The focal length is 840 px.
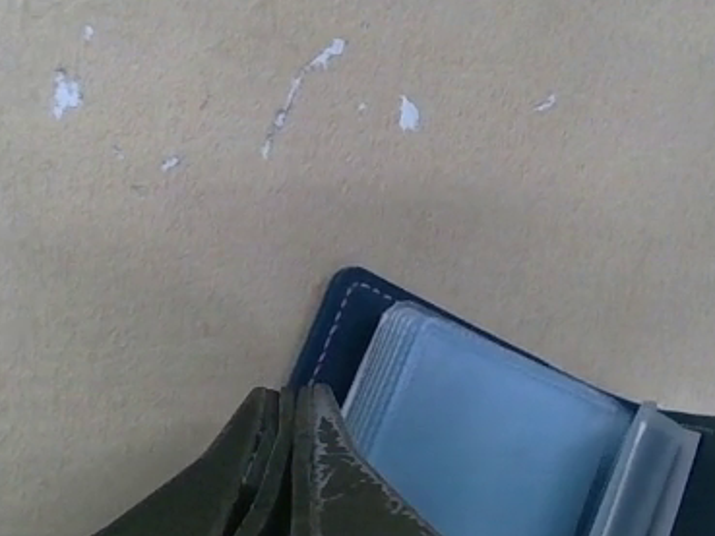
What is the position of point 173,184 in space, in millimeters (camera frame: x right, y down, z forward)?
(-36, -16, 160)

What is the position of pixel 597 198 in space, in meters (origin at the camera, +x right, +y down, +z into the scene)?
(0.058, -0.017, 0.202)

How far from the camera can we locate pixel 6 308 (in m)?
0.148

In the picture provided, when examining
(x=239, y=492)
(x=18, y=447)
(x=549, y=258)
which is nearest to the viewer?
(x=239, y=492)

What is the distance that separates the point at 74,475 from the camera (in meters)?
0.153

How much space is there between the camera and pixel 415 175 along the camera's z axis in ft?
0.596

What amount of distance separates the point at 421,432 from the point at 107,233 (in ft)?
0.229

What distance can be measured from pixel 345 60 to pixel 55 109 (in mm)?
60

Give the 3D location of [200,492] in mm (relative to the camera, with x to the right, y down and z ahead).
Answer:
(-17, 25, 92)

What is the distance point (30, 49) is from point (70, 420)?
6.8 centimetres

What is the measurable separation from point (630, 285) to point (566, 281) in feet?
0.064

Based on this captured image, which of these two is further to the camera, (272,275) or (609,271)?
(609,271)

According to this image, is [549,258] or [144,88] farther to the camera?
[549,258]

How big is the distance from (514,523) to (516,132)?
8.7 cm

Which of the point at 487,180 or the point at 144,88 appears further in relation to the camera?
the point at 487,180

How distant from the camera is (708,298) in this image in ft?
0.712

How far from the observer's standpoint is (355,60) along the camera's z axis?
6.92 inches

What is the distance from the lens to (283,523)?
0.300 feet

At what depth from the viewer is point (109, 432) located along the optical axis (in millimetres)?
155

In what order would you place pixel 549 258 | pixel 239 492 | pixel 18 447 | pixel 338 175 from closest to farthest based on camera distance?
pixel 239 492, pixel 18 447, pixel 338 175, pixel 549 258

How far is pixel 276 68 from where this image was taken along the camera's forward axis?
16.9cm

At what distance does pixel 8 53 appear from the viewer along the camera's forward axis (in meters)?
0.148

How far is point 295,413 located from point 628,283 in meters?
0.113
